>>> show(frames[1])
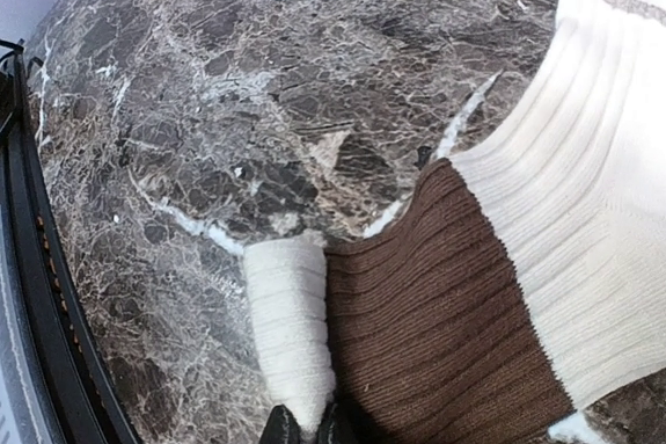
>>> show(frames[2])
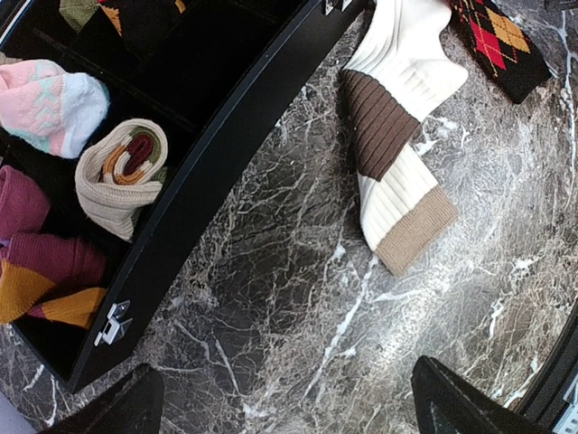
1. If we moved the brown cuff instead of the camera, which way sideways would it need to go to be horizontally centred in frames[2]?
left
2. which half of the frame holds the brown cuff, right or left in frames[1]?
right
